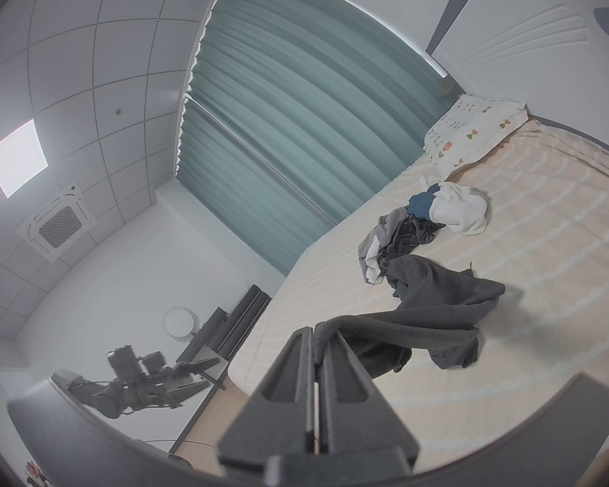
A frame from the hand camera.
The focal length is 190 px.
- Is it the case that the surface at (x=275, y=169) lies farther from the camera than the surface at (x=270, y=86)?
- yes
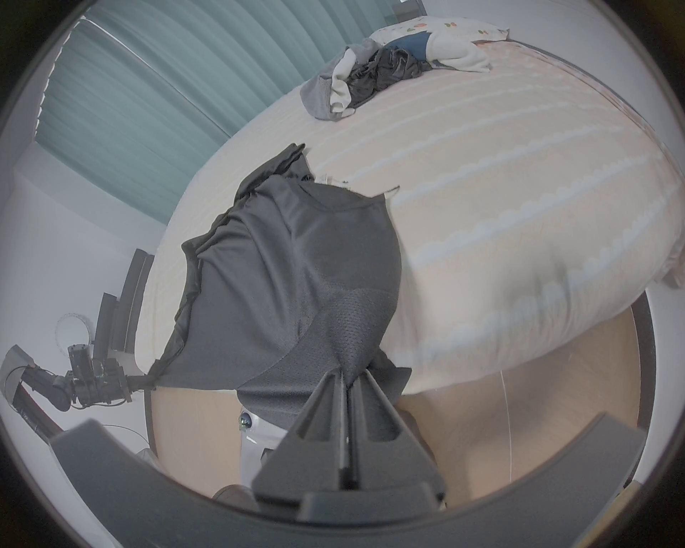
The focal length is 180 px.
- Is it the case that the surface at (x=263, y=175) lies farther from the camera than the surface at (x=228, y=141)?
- no
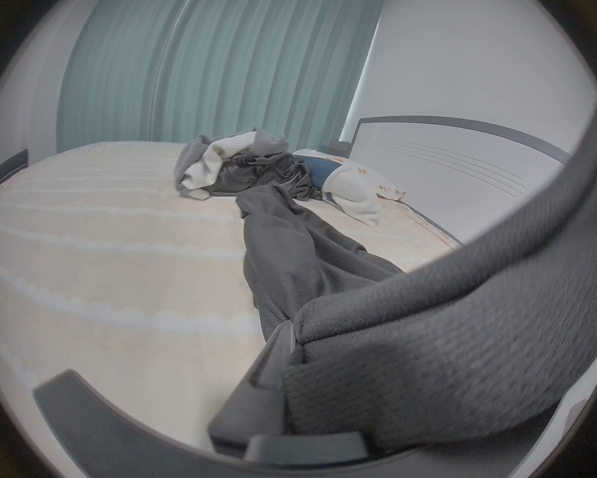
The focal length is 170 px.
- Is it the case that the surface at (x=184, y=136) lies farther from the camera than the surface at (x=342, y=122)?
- no
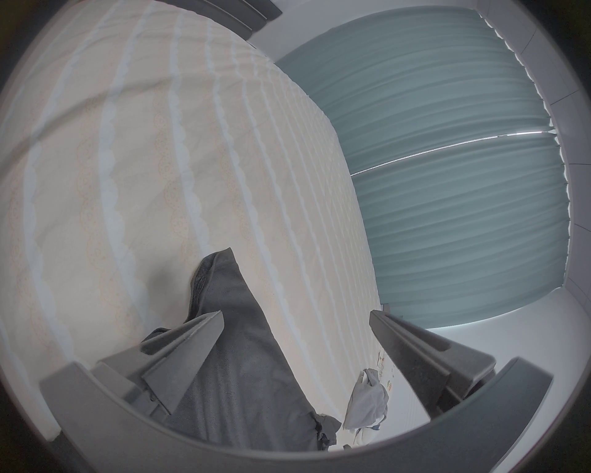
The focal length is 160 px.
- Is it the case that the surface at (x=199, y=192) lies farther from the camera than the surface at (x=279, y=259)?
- no
